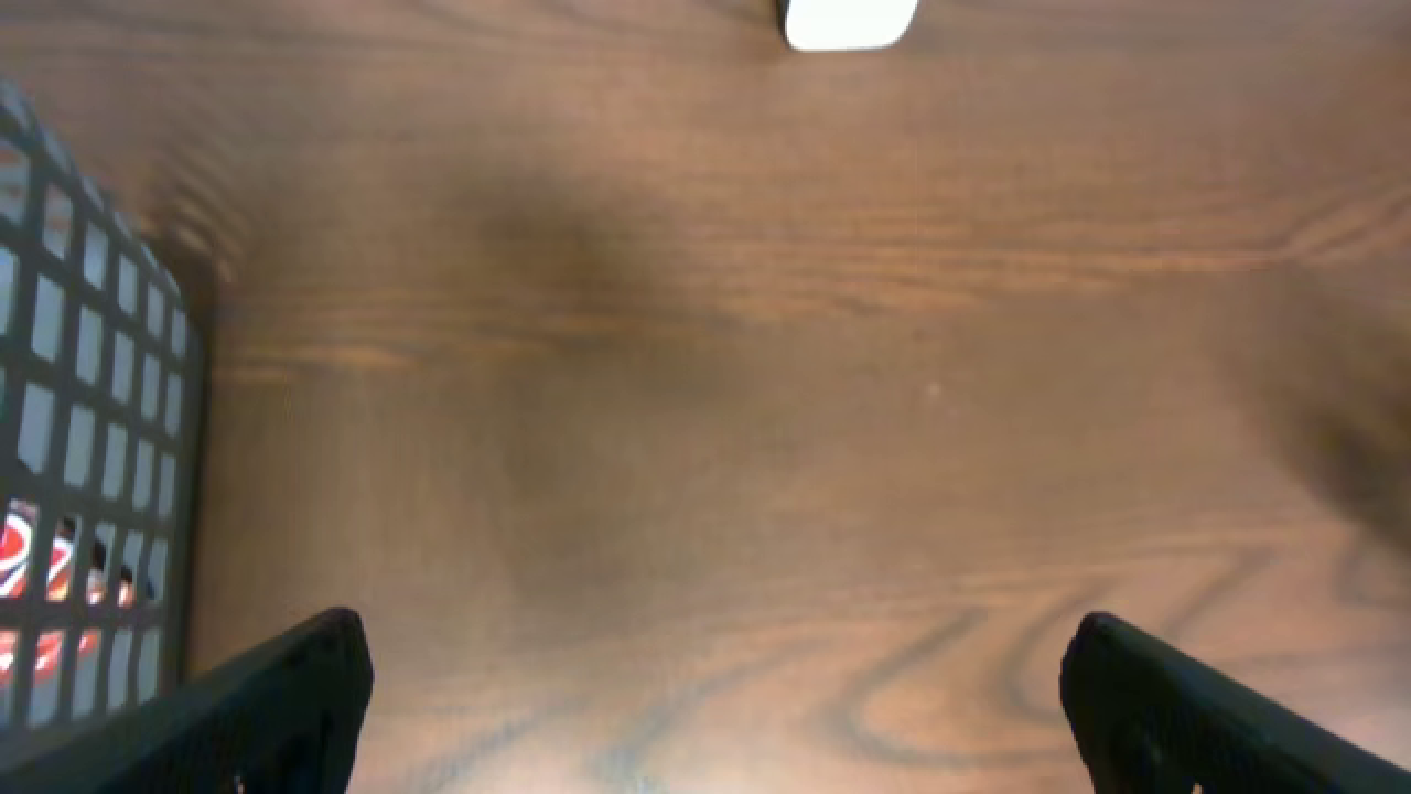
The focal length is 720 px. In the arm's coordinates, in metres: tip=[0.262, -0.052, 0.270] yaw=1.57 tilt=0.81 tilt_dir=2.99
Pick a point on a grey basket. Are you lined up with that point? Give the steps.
Grey basket: at (100, 351)
Spot straight below the gripper: (614, 653)
Offset right in the picture ≈ -0.193 m
Offset up in the picture ≈ 0.099 m
Picture right, in the arm's axes = (cos(yaw), sin(yaw)) = (cos(1.57), sin(1.57)) = (0.001, 1.000)
Picture up, in the arm's axes = (-sin(yaw), cos(yaw)) = (-1.000, 0.001)
Move = offset right × picture right + offset up × picture up = -0.193 × (0.001, 1.000) + 0.099 × (-1.000, 0.001) = (-0.099, -0.193) m
Goal = tip + move = (0.262, -0.052) + (-0.099, -0.193) = (0.163, -0.245) m
Length of the move = √((-0.099)² + (-0.193)²) = 0.217 m
Lined up (within 0.02 m)? 0.217 ≥ 0.02, so no
